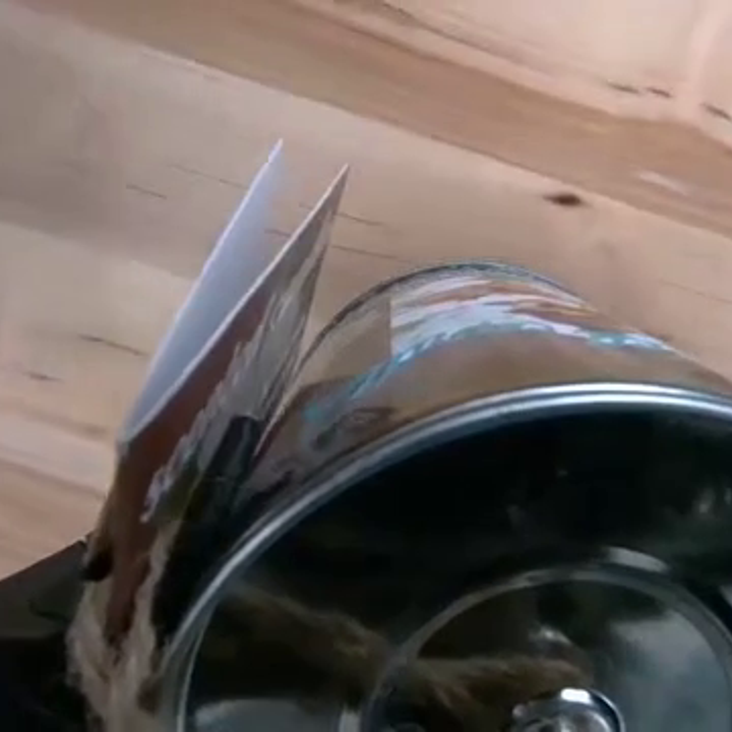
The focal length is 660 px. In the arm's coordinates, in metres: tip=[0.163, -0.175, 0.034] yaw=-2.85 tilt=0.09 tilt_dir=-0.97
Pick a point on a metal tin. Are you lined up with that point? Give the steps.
Metal tin: pixel (596, 531)
Where the gripper would land: (507, 478)
Gap right in the picture: about 0.010 m
Gap up in the picture: about 0.003 m
Picture right, in the arm's axes = (cos(yaw), sin(yaw)) = (cos(-2.85), sin(-2.85)) = (-0.958, -0.287)
Picture up, in the arm's axes = (-sin(yaw), cos(yaw)) = (0.287, -0.958)
Move = gap right * picture right + gap up * picture up = 0.010 * (-0.958, -0.287) + 0.003 * (0.287, -0.958) = (-0.009, -0.006) m
New position = tip + move = (0.163, -0.175) + (-0.009, -0.006) = (0.154, -0.181) m
Distance to move = sqrt((-0.009)^2 + (-0.006)^2) = 0.011 m
Lined up (within 0.02 m)? 0.011 < 0.02, so yes
